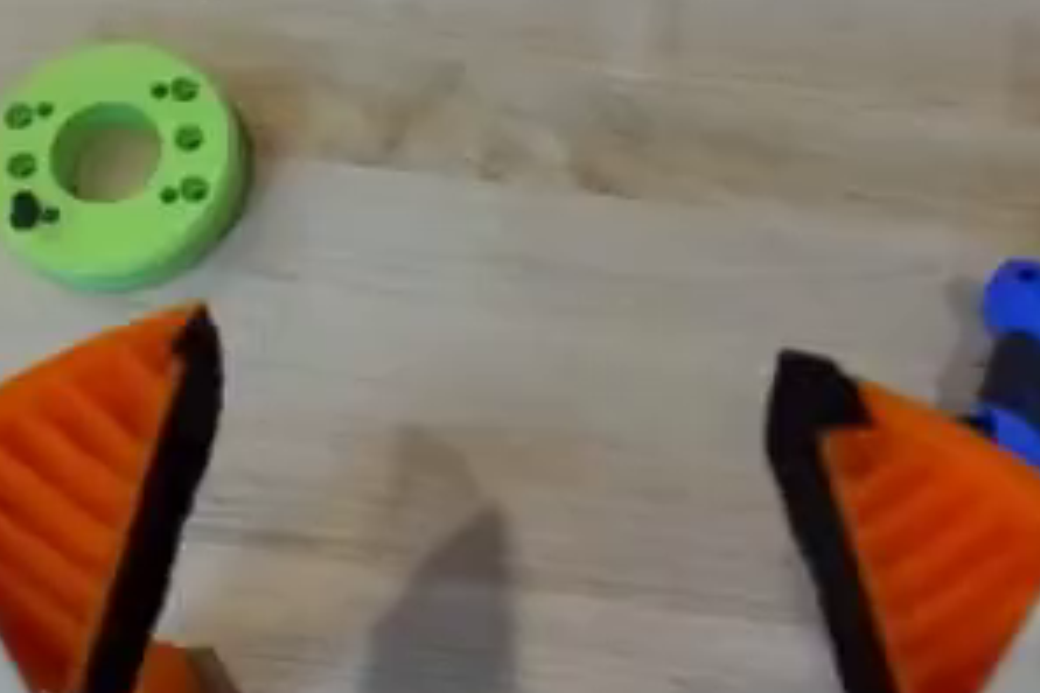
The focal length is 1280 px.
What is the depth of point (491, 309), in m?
0.43
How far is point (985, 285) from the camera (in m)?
0.41
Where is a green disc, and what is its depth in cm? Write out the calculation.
Position in the image: (120, 243)
Endpoints: (24, 257), (202, 79)
Size in pixels = √((202 - 24)² + (257 - 79)²) = 252 px
Physical size ≈ 8.6 cm
Distance from the camera = focal length · physical size / size in pixels = 1280 · 8.6 / 252 = 43.7 cm
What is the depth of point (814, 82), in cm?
45.8
